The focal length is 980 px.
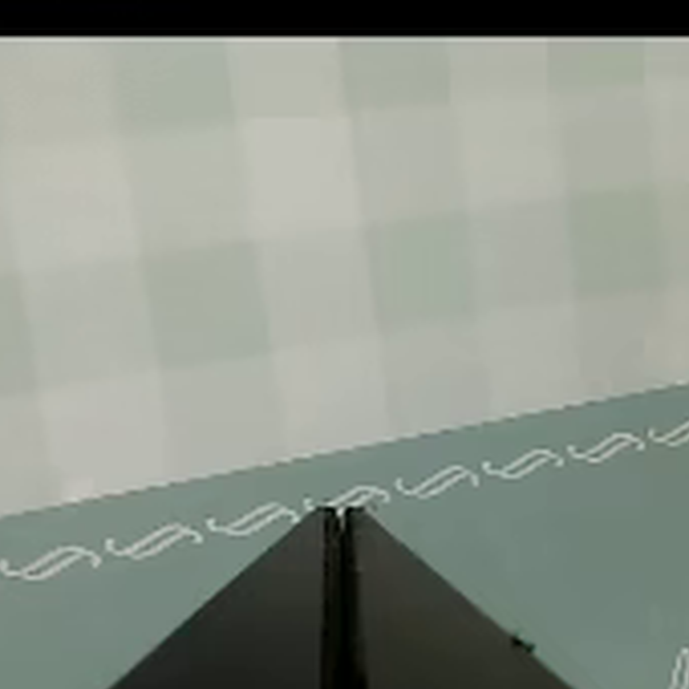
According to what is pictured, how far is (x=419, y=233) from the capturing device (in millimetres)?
349

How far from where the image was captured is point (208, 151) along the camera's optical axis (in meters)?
0.330

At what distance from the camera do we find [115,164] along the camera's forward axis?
32.3 cm

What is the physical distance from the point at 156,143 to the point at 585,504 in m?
0.205

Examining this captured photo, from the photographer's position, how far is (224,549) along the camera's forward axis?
0.336 m

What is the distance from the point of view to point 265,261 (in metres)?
0.336

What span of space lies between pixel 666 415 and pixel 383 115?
158mm

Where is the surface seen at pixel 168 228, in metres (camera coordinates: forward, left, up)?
(0.328, 0.059, 0.039)

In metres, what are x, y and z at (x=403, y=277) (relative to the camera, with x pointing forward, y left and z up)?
(0.348, -0.021, 0.024)

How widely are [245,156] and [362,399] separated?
9.3 centimetres

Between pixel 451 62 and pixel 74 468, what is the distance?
19.2 cm

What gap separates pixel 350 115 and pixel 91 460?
0.147 meters

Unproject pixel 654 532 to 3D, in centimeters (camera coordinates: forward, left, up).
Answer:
(37.7, -12.1, -7.4)

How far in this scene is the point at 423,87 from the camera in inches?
13.68

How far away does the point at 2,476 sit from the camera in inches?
12.49

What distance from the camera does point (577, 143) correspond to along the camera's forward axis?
1.189 feet

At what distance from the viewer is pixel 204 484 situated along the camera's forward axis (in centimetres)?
33.3

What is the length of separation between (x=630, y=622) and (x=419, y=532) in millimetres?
96
